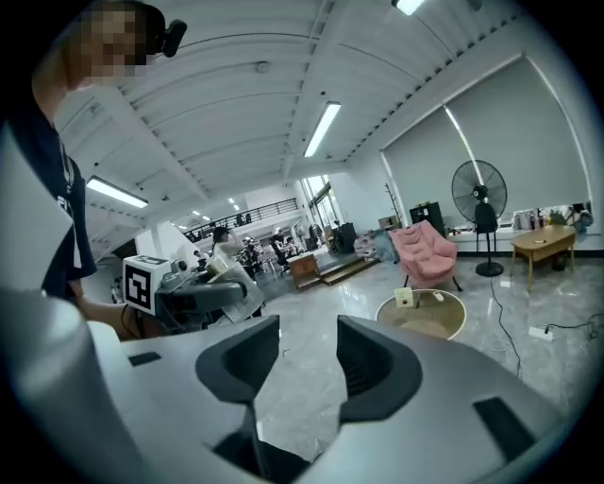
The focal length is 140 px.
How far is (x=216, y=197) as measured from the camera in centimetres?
306.9

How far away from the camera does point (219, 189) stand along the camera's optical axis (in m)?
3.06

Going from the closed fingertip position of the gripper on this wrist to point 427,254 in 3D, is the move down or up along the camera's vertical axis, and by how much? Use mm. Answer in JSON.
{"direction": "down", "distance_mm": 92}

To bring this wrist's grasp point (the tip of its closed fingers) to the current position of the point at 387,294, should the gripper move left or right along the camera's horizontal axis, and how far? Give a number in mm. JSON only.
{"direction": "right", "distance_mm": 1282}

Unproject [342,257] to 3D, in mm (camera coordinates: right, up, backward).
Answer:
(1182, -420, -4299)

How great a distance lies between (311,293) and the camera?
3004 mm

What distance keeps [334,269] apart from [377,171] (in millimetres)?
2749

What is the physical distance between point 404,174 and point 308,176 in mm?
2437

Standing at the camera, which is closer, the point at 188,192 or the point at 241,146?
the point at 241,146

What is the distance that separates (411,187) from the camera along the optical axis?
8.673 feet

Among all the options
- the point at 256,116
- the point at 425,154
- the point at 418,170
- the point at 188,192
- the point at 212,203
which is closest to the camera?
the point at 256,116

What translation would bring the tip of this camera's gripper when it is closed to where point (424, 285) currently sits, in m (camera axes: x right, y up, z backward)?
(1.386, -0.416, -1.207)

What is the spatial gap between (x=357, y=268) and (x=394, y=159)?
9.249 feet

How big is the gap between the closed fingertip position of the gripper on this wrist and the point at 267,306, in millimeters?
3297

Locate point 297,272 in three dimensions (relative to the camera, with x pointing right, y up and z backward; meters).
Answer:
(-0.139, -0.662, -3.237)

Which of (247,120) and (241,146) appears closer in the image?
(247,120)

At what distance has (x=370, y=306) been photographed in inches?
71.60

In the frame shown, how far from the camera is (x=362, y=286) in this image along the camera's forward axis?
8.170ft

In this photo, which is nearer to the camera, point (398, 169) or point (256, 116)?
point (256, 116)

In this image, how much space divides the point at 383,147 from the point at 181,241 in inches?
297.54

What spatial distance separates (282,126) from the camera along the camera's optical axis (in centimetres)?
193.8

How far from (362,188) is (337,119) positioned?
86.54 inches

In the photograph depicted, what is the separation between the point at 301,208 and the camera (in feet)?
18.92

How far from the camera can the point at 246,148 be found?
2197 mm

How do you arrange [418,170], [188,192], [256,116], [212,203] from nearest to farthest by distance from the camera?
1. [256,116]
2. [418,170]
3. [188,192]
4. [212,203]

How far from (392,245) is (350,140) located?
2.65m

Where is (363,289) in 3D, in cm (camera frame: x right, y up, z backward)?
(107.2, -81.7, -237.4)
